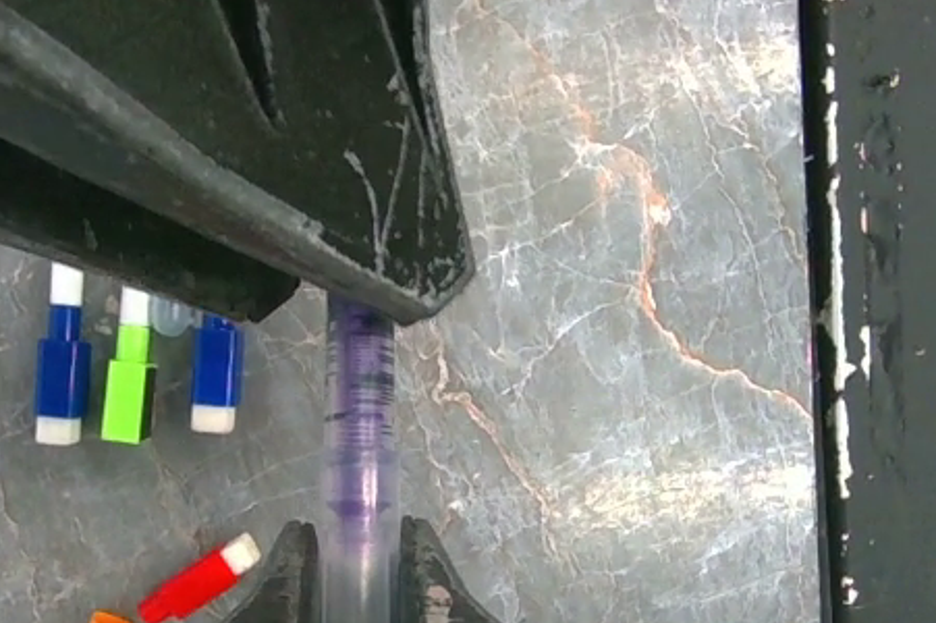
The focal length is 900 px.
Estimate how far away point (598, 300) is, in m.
0.267
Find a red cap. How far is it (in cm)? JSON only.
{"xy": [210, 576], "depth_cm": 26.9}
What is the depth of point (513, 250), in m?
0.266
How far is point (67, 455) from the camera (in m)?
0.279
